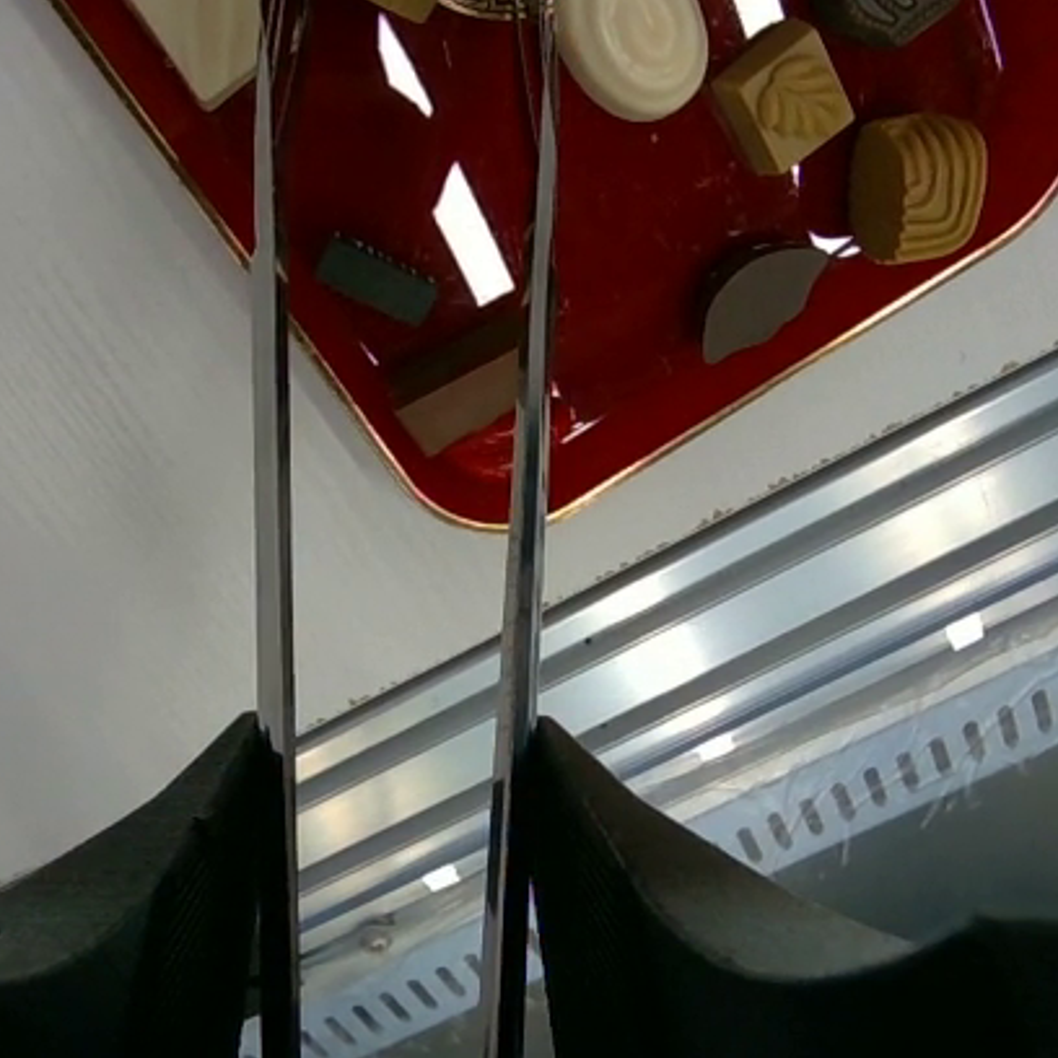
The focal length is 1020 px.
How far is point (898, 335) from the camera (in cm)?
24.9
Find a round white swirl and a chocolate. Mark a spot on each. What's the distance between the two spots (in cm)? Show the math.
Round white swirl: pixel (631, 42), depth ≈ 19.8 cm
Chocolate: pixel (758, 294), depth ≈ 22.5 cm
Gap in the image plane ≈ 5.3 cm
Depth gap = 22.5 - 19.8 = 2.7 cm
Straight-line distance = √(gap in the image plane² + depth gap²) = √(5.3² + 2.7²) = 5.9 cm
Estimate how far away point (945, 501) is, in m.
0.274
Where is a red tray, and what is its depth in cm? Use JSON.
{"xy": [659, 198], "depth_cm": 22.5}
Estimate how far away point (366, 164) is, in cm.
21.6
